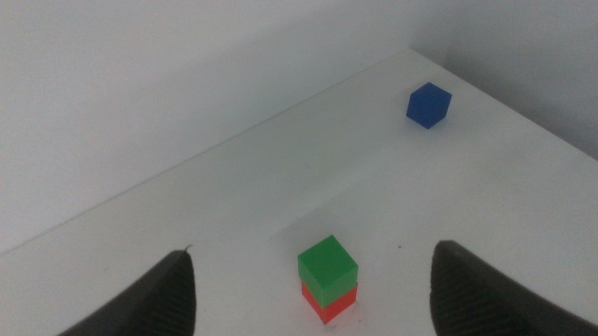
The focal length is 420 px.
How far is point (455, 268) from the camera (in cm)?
10.2
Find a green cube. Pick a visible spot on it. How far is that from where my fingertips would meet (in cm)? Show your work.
Where the fingertips would meet: at (312, 278), depth: about 11.9 cm
Green cube: at (327, 263), depth: about 47.6 cm
Forward = object depth - fingertip depth = 47.6 - 11.9 = 35.7 cm
Right of the fingertips: about 2.9 cm
Down from the fingertips: about 7.6 cm
Distance = sqrt(forward^2 + right^2 + down^2) = sqrt(35.7^2 + 2.9^2 + 7.6^2) = 36.6 cm
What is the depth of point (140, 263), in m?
0.607
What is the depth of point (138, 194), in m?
0.693
